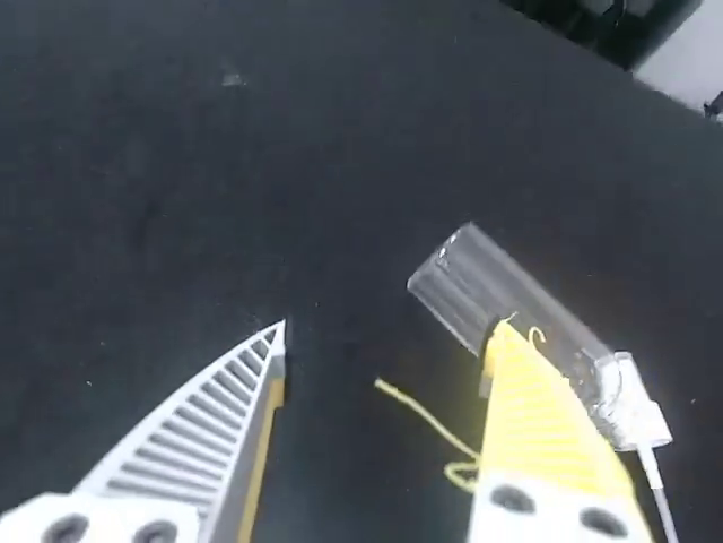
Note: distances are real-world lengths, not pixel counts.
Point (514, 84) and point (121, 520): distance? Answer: Around 34.5 centimeters.
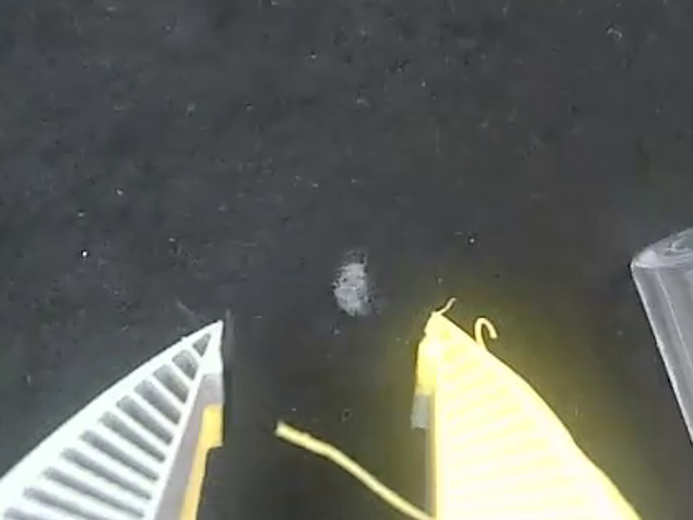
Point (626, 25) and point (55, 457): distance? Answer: Around 17.8 centimeters.
